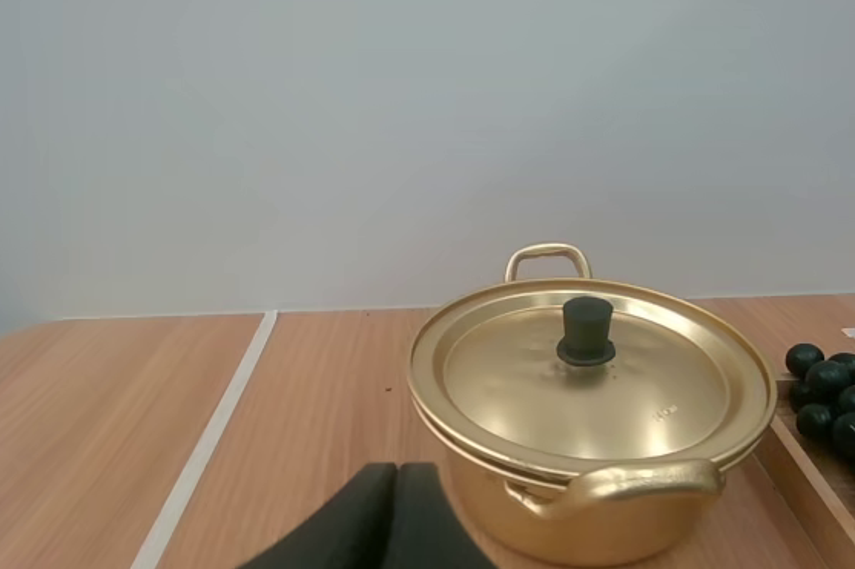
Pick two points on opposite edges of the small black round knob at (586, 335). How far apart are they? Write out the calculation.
Actual span: about 3.2 cm
Opposite edges: (586, 296), (586, 365)
Apparent span = 365 - 296 = 69 px
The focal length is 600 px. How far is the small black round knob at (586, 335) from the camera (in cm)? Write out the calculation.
Distance from the camera = focal length * actual span / apparent span = 600 * 3.2 / 69 = 27.8 cm
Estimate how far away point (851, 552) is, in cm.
25.2
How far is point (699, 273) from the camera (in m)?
0.49
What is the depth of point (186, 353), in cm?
44.7
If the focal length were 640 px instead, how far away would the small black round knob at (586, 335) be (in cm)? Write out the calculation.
Distance from the camera = focal length * actual span / apparent span = 640 * 3.2 / 69 = 29.7 cm
